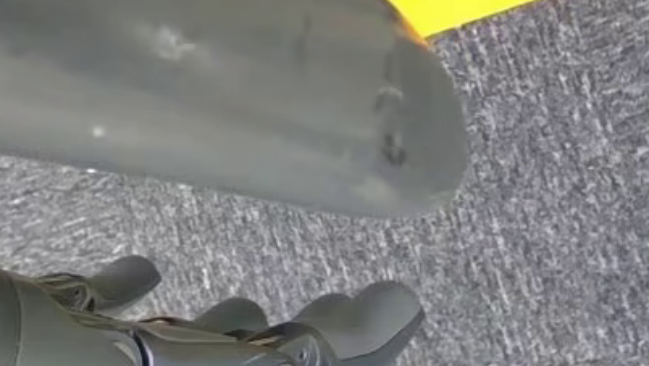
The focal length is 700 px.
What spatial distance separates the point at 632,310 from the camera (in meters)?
0.60

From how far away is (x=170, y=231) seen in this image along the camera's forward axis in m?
0.73

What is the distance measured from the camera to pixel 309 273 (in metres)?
0.69

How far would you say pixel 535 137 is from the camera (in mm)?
603

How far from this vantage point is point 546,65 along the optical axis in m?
0.59

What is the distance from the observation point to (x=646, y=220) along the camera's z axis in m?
0.59

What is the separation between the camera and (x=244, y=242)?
705mm

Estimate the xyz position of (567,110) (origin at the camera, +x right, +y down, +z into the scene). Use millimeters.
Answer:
(195, -60, 591)

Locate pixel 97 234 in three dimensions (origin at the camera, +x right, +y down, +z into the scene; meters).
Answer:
(-0.255, 0.058, 0.761)

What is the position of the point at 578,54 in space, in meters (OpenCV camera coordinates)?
(0.201, -0.105, 0.582)

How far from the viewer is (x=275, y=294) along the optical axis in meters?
0.70

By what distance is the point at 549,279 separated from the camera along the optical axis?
0.62 metres
